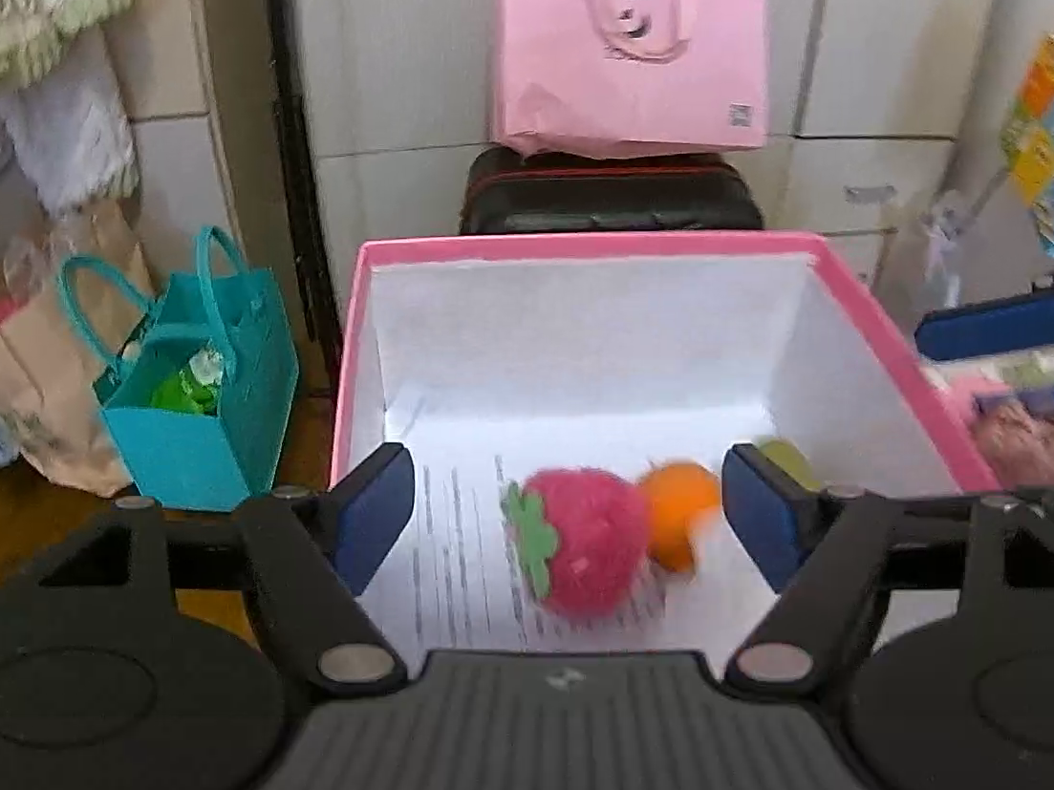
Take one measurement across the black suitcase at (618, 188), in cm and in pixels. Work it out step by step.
Physical size ≈ 34.1 cm
Opposite edges: (467, 191), (746, 186)
Size in pixels = sqrt((746 - 467)^2 + (191 - 186)^2) = 279 px
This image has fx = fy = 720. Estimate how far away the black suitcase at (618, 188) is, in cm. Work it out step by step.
Depth = focal length * physical size / size in pixels = 720 * 34.1 / 279 = 88.0 cm
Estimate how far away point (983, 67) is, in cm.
100.3
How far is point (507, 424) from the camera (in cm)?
34.2
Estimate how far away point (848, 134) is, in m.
1.044
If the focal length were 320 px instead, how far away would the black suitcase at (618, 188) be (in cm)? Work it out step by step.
Depth = focal length * physical size / size in pixels = 320 * 34.1 / 279 = 39.1 cm
